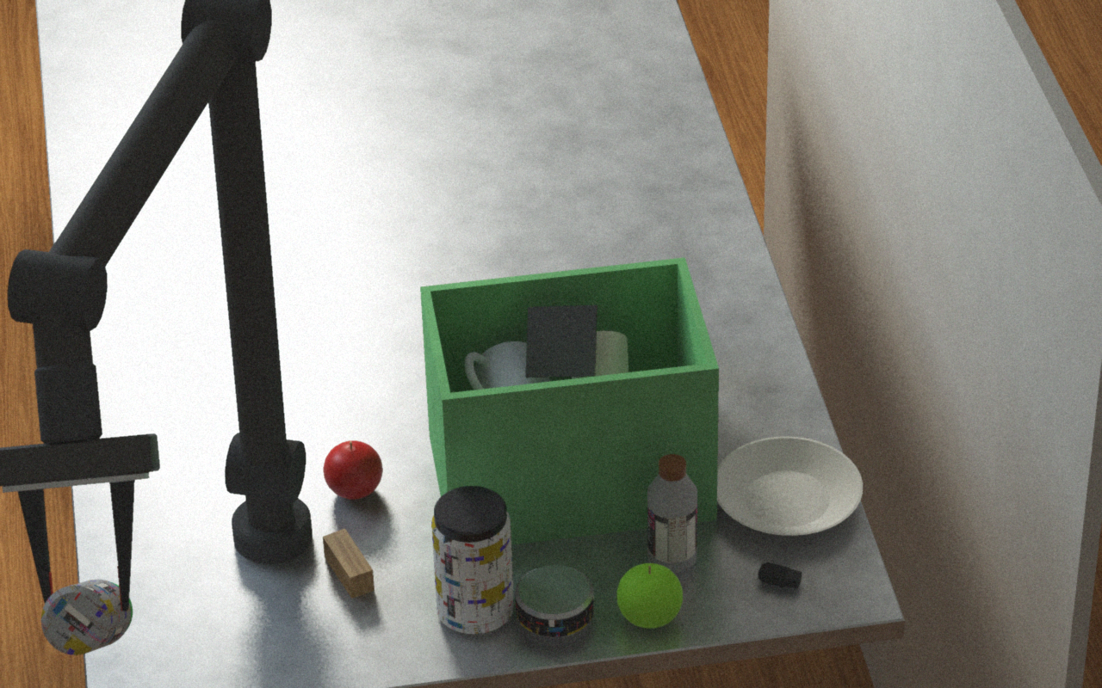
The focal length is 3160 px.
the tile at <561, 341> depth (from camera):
3.49 m
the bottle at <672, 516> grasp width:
0.05 m
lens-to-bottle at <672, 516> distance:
3.41 m
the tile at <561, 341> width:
0.08 m
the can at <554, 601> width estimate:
0.08 m
